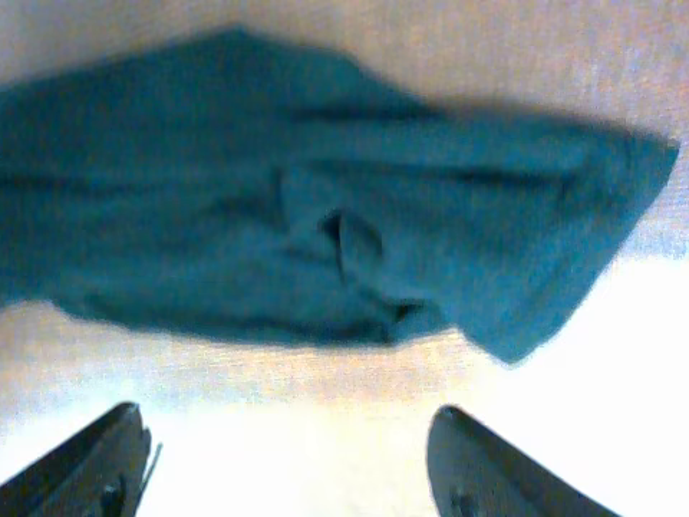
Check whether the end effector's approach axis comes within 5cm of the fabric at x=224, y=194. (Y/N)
Y.

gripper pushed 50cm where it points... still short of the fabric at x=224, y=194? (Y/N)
N.

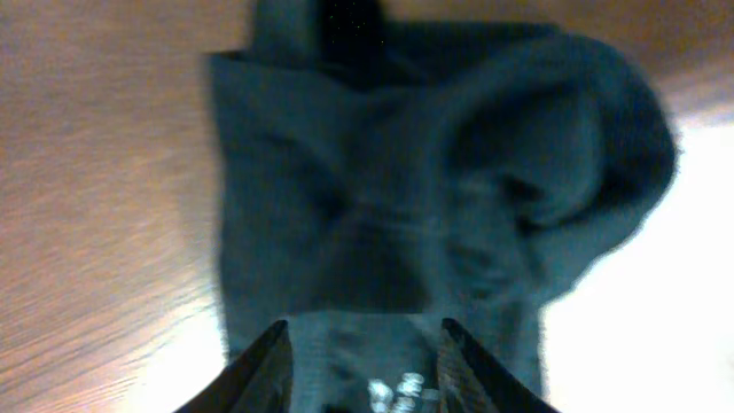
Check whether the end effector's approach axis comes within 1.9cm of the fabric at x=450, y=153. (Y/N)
N.

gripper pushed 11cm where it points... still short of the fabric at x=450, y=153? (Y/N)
N.

